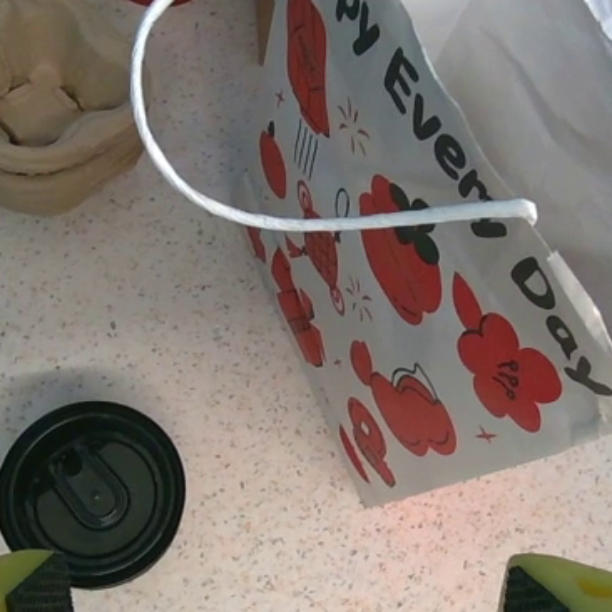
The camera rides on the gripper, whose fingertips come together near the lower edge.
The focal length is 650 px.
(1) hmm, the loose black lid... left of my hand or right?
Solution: With respect to the fingers, the loose black lid is located on the left.
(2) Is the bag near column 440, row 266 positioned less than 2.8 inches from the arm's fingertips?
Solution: No
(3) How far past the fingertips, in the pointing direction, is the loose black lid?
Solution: The forward offset of the loose black lid from the gripper's fingertips along the tool axis is 7.5 inches.
